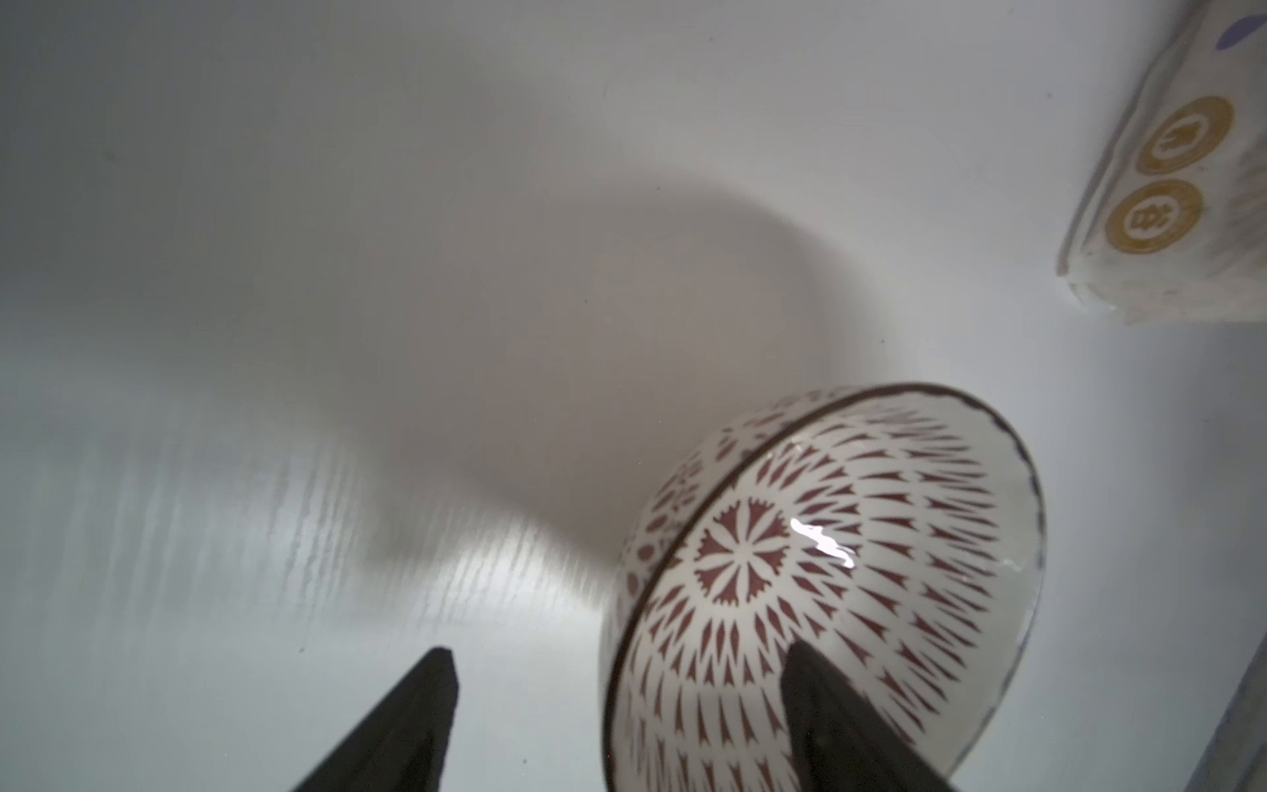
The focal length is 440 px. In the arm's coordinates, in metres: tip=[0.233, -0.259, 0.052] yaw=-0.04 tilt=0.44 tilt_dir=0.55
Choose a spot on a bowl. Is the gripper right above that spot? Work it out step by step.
Bowl: at (842, 526)
Where the gripper would land: (578, 556)
Error right in the picture: about 0.073 m
Error up in the picture: about 0.009 m
Picture right, in the arm's axes = (cos(yaw), sin(yaw)) = (cos(-0.04), sin(-0.04)) = (0.999, -0.040)
Picture up, in the arm's axes = (-sin(yaw), cos(yaw)) = (0.040, 0.999)
Move = error right * picture right + error up * picture up = 0.073 * (0.999, -0.040) + 0.009 * (0.040, 0.999) = (0.073, 0.006) m
Target = tip + move = (0.233, -0.259) + (0.073, 0.006) = (0.306, -0.253) m
Length of the move = sqrt(0.073^2 + 0.006^2) = 0.073 m
Lined up (within 0.02 m)? 0.073 >= 0.02, so no
